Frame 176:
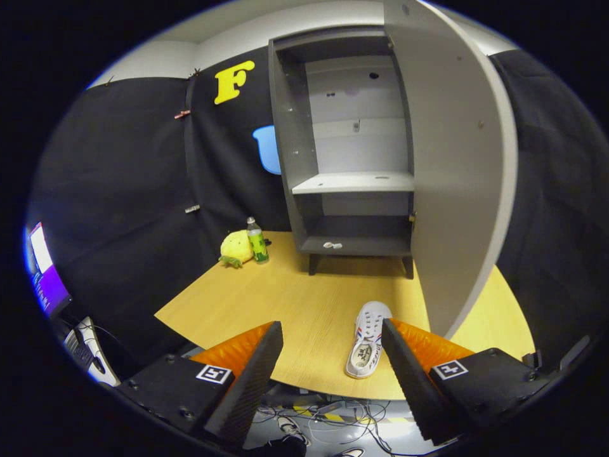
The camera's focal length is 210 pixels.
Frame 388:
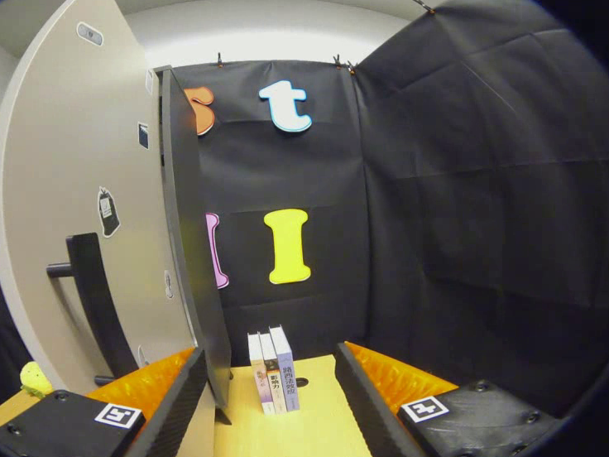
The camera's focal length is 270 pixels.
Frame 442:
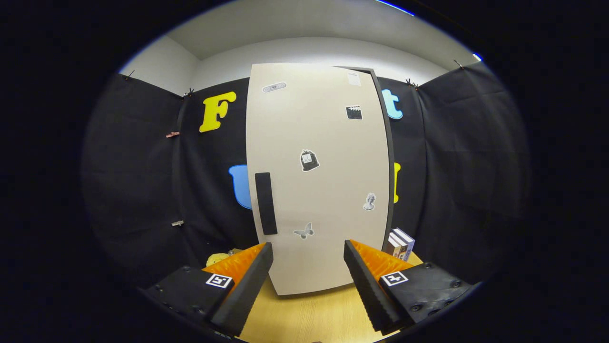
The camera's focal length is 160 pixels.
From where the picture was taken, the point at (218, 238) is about 82.6 cm away.
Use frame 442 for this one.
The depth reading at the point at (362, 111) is 34.9 cm.
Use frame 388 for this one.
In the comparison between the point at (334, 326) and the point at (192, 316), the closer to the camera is the point at (192, 316).
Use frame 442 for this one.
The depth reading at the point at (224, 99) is 76.4 cm.
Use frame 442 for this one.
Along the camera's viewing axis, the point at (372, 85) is 35.2 cm out.
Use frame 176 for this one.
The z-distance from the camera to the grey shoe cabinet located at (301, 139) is 63.1 cm.
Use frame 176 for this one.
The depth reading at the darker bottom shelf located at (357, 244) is 60.7 cm.
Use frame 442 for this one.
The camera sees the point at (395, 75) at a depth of 83.0 cm.
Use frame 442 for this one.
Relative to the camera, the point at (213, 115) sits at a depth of 77.1 cm.
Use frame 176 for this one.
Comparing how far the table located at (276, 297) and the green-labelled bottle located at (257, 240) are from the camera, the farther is the green-labelled bottle.
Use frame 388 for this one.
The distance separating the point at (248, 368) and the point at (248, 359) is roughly 17.1 cm.
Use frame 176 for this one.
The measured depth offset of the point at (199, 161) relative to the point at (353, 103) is 38.5 cm.
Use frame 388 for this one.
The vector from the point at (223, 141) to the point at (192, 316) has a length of 73.2 cm.
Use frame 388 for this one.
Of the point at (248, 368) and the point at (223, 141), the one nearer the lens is the point at (248, 368).
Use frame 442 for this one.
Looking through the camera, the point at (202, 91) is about 75.6 cm away.
